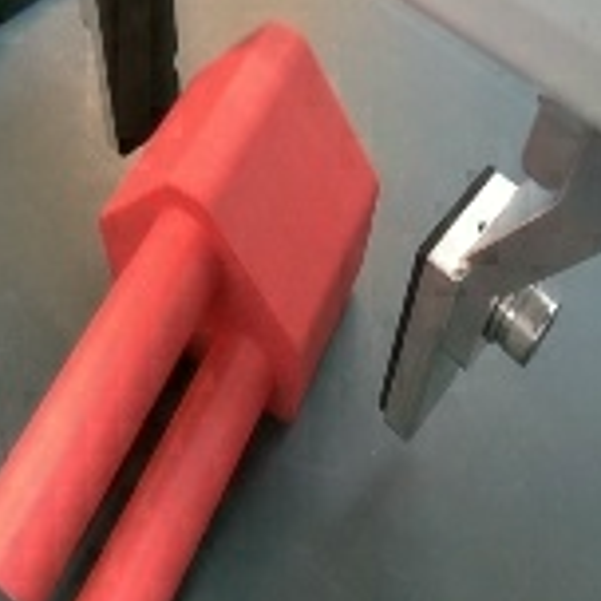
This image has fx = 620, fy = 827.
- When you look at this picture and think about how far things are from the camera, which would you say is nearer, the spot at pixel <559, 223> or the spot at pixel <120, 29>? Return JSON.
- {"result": "spot at pixel <559, 223>"}
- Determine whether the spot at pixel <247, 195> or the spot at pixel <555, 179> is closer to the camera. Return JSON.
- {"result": "spot at pixel <555, 179>"}
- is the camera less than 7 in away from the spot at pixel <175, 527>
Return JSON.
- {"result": true}
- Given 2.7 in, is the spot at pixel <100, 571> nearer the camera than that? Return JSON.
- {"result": false}
